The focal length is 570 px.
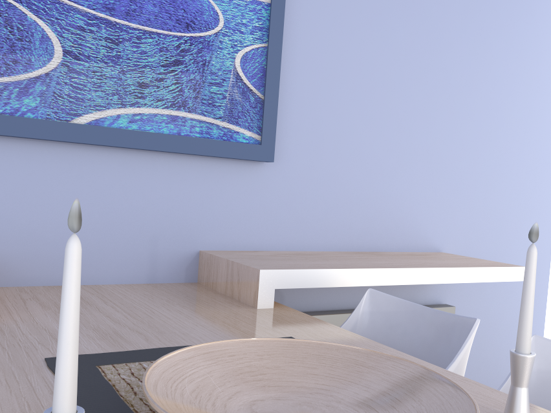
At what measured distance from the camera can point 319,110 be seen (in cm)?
239

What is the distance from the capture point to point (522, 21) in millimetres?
3020

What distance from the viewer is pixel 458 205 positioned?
9.40ft

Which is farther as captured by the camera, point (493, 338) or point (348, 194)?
point (493, 338)

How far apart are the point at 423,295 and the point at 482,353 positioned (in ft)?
1.87

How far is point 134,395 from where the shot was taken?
3.20ft

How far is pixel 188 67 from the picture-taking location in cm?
201

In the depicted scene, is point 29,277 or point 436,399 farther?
point 29,277

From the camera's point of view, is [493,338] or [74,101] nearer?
[74,101]

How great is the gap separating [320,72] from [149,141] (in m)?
0.82

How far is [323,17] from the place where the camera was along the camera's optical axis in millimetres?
2375

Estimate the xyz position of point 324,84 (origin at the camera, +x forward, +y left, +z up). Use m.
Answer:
(2.40, -0.20, 0.51)

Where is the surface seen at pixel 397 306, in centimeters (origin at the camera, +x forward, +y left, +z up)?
(180, -38, -31)

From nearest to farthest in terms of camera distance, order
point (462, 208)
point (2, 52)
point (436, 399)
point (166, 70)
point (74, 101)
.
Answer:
point (436, 399) < point (2, 52) < point (74, 101) < point (166, 70) < point (462, 208)

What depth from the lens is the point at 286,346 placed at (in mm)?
1094

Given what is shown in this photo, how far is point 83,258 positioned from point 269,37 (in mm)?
1053

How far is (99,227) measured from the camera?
6.41 ft

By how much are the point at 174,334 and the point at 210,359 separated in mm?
417

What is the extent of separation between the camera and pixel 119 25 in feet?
6.17

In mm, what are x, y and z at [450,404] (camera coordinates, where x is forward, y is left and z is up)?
(862, -263, -299)

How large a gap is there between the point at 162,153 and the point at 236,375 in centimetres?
121

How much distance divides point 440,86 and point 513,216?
87 cm

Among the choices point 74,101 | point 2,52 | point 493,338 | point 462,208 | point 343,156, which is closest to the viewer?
point 2,52
